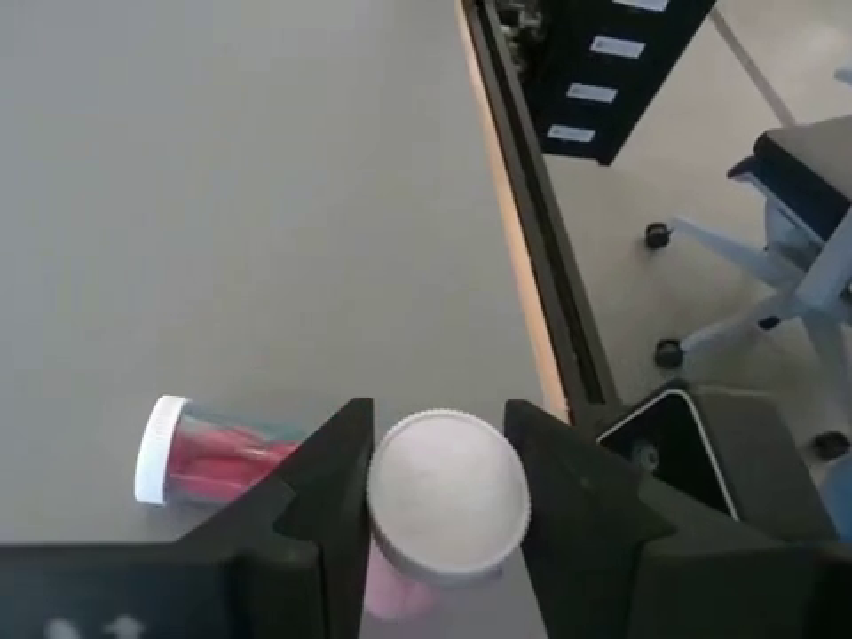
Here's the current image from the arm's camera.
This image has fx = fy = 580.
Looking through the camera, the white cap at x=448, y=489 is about 8.5cm away.
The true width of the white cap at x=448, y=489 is 2.4cm.
